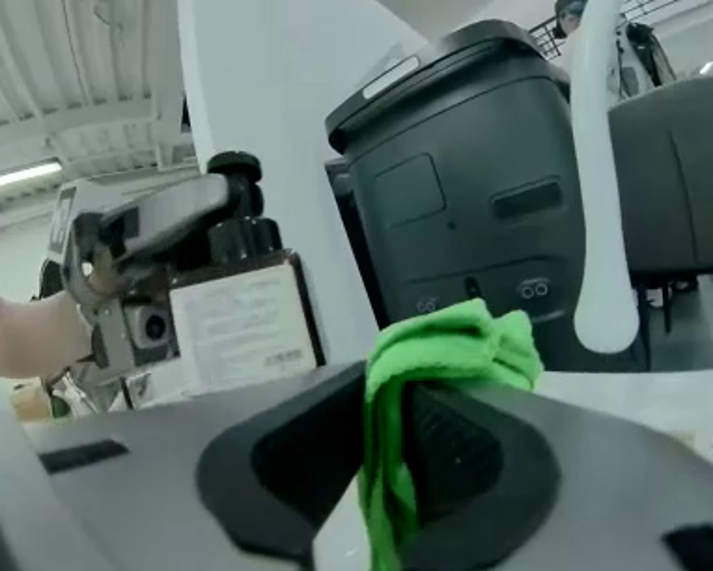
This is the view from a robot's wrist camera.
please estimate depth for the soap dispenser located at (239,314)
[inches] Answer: roughly 5.2 inches
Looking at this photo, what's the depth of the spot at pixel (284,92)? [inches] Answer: roughly 21.2 inches
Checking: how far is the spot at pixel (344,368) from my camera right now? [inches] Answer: roughly 4.1 inches
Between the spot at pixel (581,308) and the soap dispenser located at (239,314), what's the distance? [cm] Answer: roughly 15.4 centimetres
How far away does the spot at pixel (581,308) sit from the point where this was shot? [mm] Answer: roughly 103 millimetres
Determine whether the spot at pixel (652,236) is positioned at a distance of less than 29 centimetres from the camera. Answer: nope
